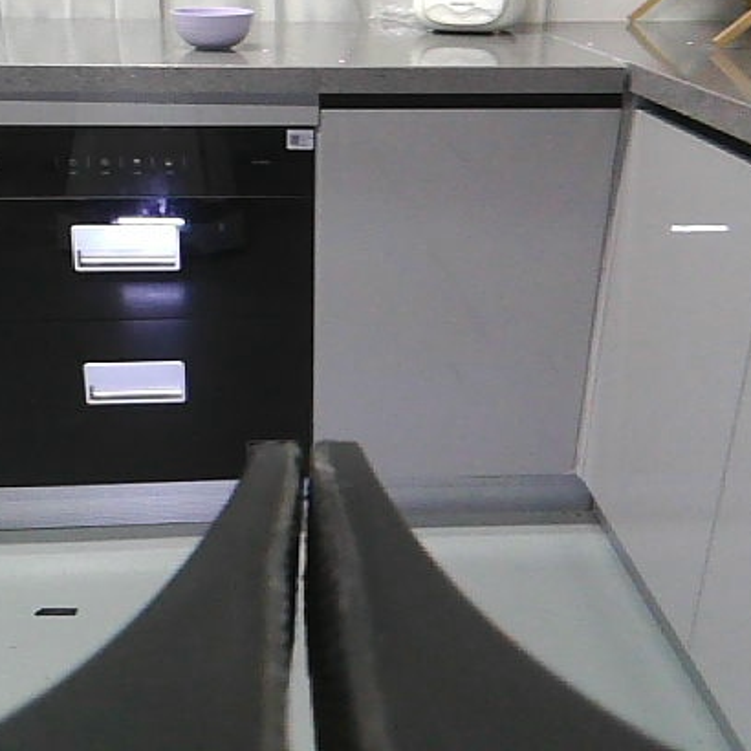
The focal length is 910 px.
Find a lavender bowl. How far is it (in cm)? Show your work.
Pixel: (206, 26)
Endpoints: (176, 28), (248, 28)
Span in the image = 248 - 176 = 72 px
Real span: about 11.6 cm
Depth = focal length * real span / span in the image = 910 * 11.6 / 72 = 146.6 cm
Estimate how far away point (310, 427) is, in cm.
156.1
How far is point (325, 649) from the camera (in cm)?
9.4
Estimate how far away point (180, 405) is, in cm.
148.0
